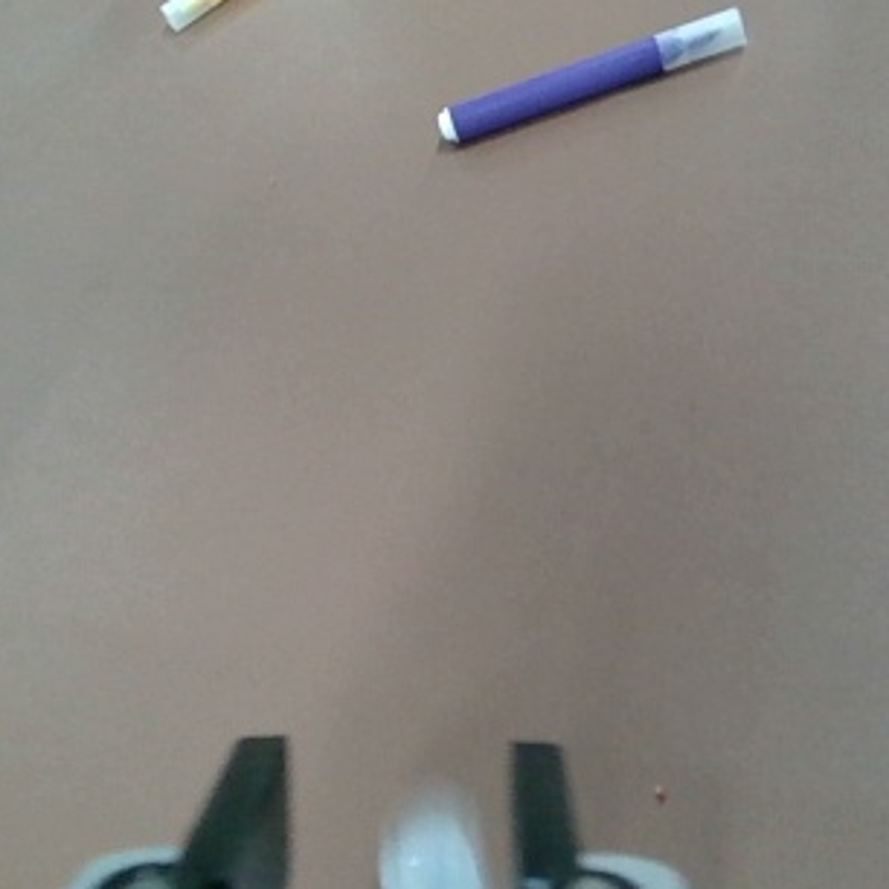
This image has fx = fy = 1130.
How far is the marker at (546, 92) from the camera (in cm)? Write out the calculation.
True size ≈ 13.1 cm
Edges: (439, 129), (741, 25)
Size in the image = √((741 - 439)² + (129 - 25)²) = 319 px
Distance from the camera = focal length × true size / size in the image = 1130 × 13.1 / 319 = 46.4 cm
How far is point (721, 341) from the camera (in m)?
0.376
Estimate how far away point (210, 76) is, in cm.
57.8
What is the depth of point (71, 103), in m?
0.608
